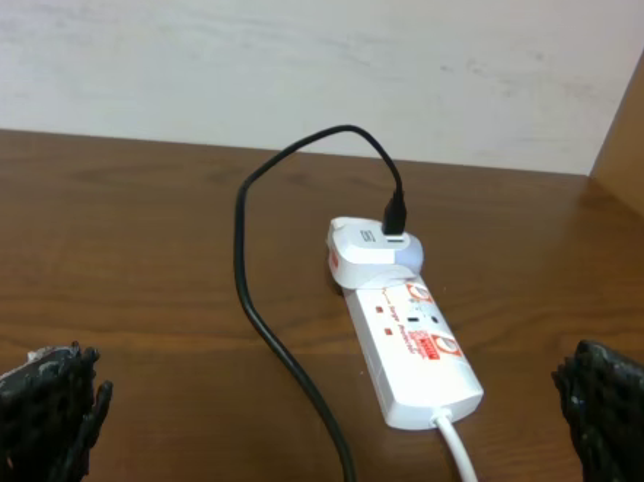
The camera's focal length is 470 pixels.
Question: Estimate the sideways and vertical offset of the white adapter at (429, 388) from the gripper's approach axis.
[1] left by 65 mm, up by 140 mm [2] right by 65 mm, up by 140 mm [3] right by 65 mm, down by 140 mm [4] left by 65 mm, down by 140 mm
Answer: [3]

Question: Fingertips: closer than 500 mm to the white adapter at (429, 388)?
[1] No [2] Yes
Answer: [2]

